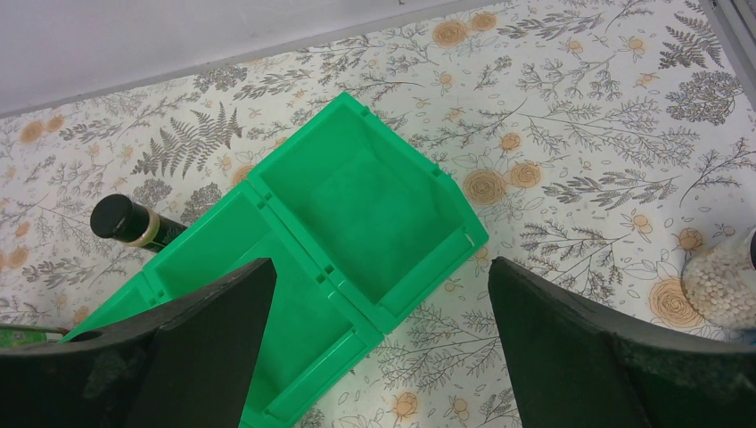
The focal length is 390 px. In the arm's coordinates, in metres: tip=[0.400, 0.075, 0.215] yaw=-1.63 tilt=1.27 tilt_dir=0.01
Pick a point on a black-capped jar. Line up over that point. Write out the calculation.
Black-capped jar: at (124, 222)
Where the gripper would land: (437, 327)
Gap right in the picture ≈ -0.251 m
Gap up in the picture ≈ 0.082 m
Picture right, in the arm's axes = (cos(yaw), sin(yaw)) = (cos(-1.63), sin(-1.63)) = (-0.059, -0.998)
Picture up, in the arm's axes = (-sin(yaw), cos(yaw)) = (0.998, -0.059)
Move = gap right * picture right + gap up * picture up = -0.251 * (-0.059, -0.998) + 0.082 * (0.998, -0.059) = (0.097, 0.246) m
Target = tip + move = (0.400, 0.075) + (0.097, 0.246) = (0.497, 0.321) m
Length of the move = sqrt(0.097^2 + 0.246^2) = 0.264 m
Lined up before moving (within 0.02 m)? 0.264 >= 0.02, so no
